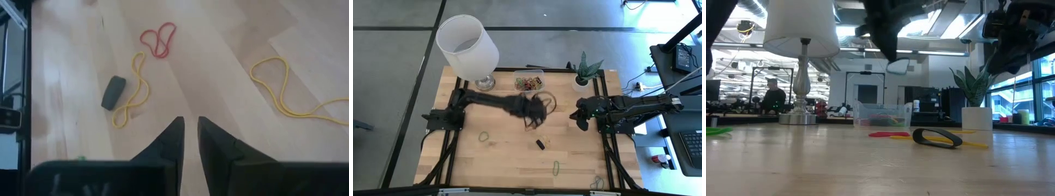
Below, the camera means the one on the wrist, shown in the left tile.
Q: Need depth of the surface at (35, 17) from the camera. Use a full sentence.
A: Seen from the camera, the surface at (35, 17) lies at a depth of 530 mm.
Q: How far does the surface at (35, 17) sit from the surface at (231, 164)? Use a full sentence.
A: A straight line from the surface at (231, 164) to the surface at (35, 17) would be 693 mm long.
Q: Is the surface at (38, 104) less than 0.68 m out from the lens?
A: Yep.
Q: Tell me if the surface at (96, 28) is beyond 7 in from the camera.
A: Yep.
